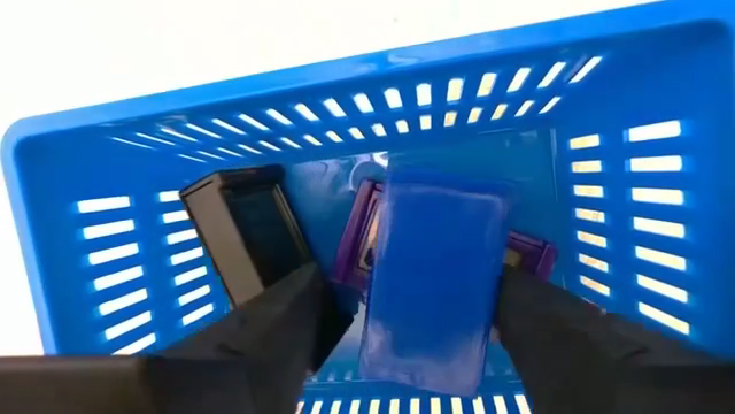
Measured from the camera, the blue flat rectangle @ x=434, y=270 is 9.6 centimeters away.
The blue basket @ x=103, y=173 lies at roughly 9.9 centimeters from the camera.
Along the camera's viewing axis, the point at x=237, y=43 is 13.9 centimeters out.
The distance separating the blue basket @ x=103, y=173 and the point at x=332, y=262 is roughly 7.6 centimeters.
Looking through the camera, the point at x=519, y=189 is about 12.8 centimeters away.
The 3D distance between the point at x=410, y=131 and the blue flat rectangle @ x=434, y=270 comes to 4.5 centimeters.
